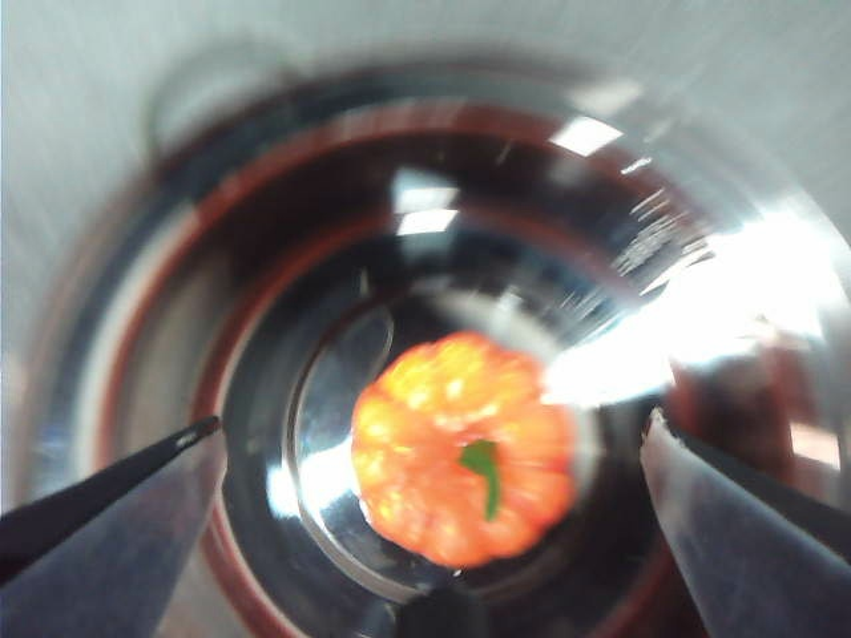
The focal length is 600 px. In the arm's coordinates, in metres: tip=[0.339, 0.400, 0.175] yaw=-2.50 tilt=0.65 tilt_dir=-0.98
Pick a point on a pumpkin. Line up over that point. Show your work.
Pumpkin: pixel (463, 448)
Spot straight below the gripper: (426, 449)
Offset right in the image ~ 0.011 m
Offset up in the image ~ 0.000 m
Image right, in the arm's axes = (cos(yaw), sin(yaw)) = (cos(-2.50), sin(-2.50)) = (-0.801, -0.598)
Image up, in the arm's axes = (-sin(yaw), cos(yaw)) = (0.598, -0.801)
Move = offset right * image right + offset up * image up = 0.011 * (-0.801, -0.598) + 0.000 * (0.598, -0.801) = (-0.009, -0.007) m
New position = tip + move = (0.339, 0.400) + (-0.009, -0.007) = (0.330, 0.393) m
Length of the move = sqrt((-0.009)**2 + (-0.007)**2) = 0.011 m
Lined up before moving (within 0.02 m)? 0.011 < 0.02, so yes
